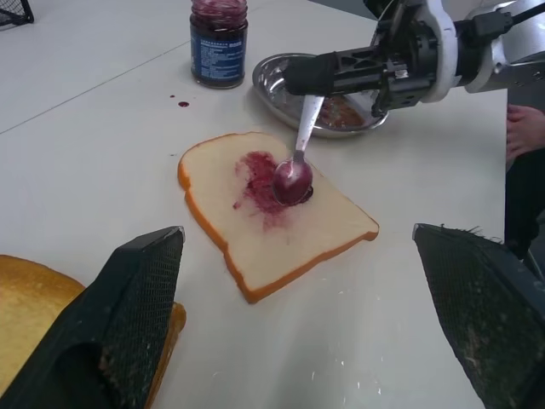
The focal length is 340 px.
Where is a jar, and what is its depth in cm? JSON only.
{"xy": [218, 21], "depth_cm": 31.0}
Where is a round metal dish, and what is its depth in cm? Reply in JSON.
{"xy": [286, 106], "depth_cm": 34.9}
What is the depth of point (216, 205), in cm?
23.7
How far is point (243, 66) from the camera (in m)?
0.361
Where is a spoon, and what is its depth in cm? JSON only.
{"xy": [292, 178], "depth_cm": 23.4}
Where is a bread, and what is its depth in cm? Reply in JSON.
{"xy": [271, 242], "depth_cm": 22.0}
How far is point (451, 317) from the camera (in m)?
0.082
